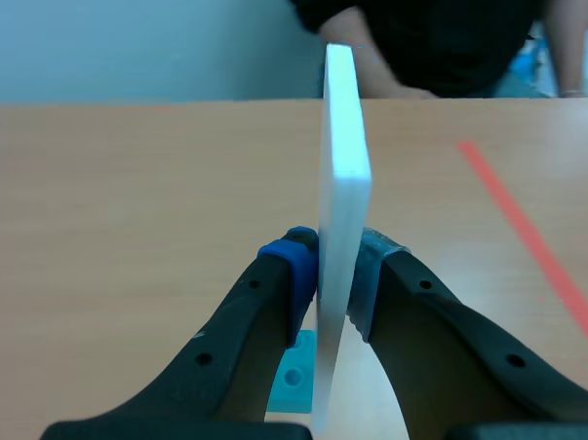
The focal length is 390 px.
- Answer this for the image: the spot at pixel <144, 114> closer to the camera than the spot at pixel <42, 51>?
- Yes.
- Distance from the spot at pixel <42, 51> to the spot at pixel <445, 31>?
- About 0.668 metres.
- Report the depth value at the spot at pixel <449, 344>.
- That's 0.069 metres.
